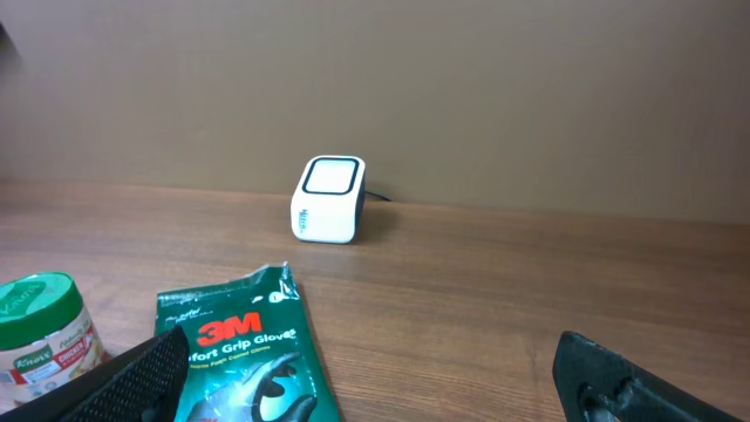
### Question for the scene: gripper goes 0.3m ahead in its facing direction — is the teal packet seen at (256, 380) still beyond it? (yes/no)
No

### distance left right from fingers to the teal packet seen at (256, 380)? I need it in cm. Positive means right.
-9

